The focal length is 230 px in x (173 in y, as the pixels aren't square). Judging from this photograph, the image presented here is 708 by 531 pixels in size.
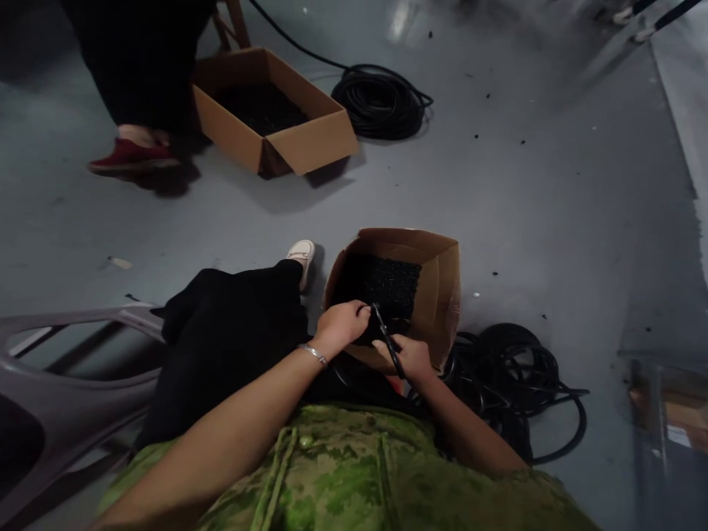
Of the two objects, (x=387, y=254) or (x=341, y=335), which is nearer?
(x=341, y=335)

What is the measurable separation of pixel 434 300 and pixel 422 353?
29.6 centimetres

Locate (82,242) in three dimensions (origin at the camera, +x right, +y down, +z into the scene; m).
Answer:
(-0.830, -0.093, 0.821)

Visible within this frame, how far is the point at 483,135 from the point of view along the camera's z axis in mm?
1189

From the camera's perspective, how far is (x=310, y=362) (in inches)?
11.50

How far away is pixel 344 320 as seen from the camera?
0.347 metres

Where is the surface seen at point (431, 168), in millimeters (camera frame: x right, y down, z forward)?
(384, -629, 1110)

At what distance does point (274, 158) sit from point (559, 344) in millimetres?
1542

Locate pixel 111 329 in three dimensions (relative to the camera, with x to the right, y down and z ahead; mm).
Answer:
(-670, 239, 734)

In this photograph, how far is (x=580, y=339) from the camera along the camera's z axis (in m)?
0.989

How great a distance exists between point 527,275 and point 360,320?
104.4cm

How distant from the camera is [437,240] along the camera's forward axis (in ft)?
1.944

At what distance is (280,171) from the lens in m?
0.904

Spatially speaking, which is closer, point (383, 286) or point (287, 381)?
point (287, 381)

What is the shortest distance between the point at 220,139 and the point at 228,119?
0.131 meters

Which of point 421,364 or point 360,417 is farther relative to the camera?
point 421,364

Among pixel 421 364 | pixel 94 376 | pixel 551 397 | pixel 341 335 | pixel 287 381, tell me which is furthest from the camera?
pixel 551 397

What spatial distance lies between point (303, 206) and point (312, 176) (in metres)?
0.182

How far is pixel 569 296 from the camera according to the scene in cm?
104.7

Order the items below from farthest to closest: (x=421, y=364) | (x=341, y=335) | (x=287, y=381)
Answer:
(x=421, y=364), (x=341, y=335), (x=287, y=381)

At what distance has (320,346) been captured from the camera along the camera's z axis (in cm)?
31.1

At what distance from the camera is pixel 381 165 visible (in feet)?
3.491

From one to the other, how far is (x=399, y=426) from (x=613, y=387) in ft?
4.636
